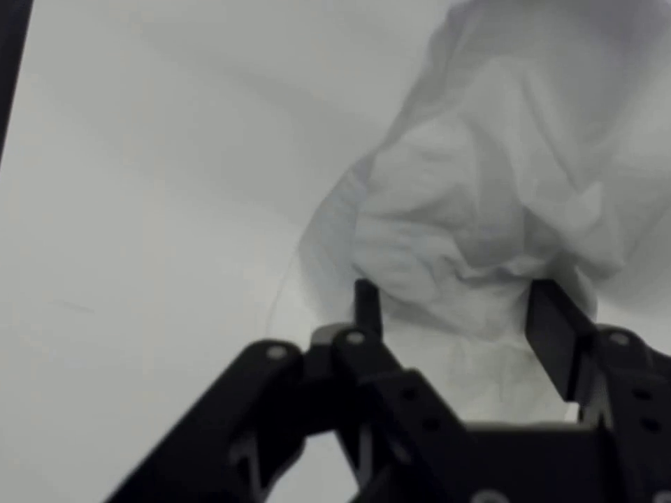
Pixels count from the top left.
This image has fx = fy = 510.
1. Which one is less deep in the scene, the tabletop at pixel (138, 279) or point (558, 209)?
point (558, 209)
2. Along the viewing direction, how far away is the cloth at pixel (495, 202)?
14.8 cm
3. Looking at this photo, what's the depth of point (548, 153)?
14.7 cm
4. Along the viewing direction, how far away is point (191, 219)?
21.1 cm
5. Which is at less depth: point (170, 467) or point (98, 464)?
point (170, 467)
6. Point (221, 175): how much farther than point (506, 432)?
10.7 cm
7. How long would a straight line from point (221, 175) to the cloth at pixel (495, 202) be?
10.6 cm
